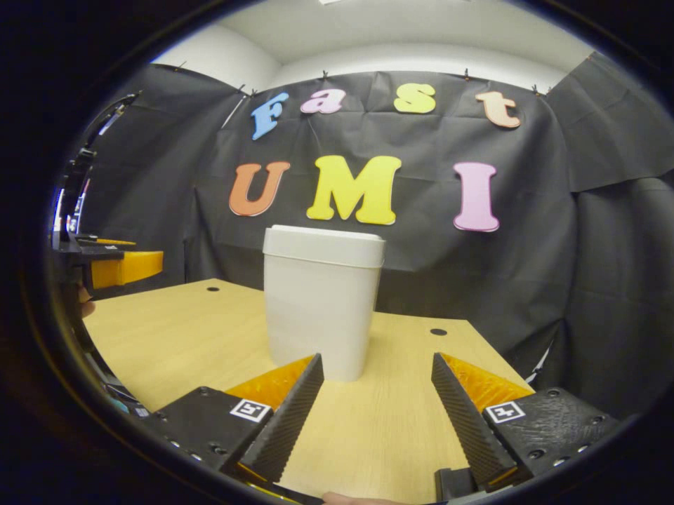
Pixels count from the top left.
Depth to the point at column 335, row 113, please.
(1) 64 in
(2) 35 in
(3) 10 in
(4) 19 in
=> 2
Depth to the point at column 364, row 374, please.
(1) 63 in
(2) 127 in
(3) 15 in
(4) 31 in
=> 3
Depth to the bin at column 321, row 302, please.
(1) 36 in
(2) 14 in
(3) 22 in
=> 2
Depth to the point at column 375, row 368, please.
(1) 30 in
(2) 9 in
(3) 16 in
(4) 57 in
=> 3
